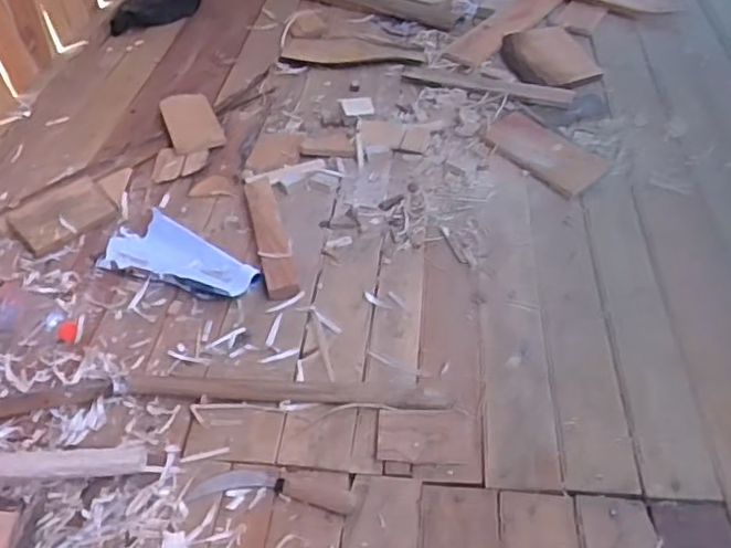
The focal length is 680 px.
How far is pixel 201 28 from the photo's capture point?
1.714 m

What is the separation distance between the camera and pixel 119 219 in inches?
45.93

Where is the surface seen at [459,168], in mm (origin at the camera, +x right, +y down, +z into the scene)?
(175, -195, 1253)

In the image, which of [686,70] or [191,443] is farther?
[686,70]

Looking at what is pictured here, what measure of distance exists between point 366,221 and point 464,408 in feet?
1.327

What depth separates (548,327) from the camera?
3.206ft

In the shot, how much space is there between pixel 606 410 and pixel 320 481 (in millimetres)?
382

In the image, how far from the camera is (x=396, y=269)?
108.0 centimetres

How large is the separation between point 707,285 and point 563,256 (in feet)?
0.709

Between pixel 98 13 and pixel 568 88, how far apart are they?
3.908 feet

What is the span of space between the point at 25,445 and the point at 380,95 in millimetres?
963

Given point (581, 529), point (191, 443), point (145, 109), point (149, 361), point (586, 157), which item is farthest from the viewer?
point (145, 109)

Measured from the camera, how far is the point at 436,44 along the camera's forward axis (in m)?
1.603

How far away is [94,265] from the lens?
109.0cm

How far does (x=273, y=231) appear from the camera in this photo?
111.0 centimetres

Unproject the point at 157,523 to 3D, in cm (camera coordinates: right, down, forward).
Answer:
(-23.9, 28.6, 77.7)

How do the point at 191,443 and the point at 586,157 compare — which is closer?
the point at 191,443

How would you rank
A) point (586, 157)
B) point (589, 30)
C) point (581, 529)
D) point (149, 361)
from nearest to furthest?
point (581, 529), point (149, 361), point (586, 157), point (589, 30)

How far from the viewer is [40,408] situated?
0.892 meters

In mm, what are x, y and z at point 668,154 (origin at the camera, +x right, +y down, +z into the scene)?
(564, -223, 1260)

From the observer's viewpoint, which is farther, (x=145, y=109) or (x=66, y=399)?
(x=145, y=109)

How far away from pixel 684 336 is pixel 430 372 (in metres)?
0.403

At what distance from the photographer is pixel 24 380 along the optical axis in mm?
926
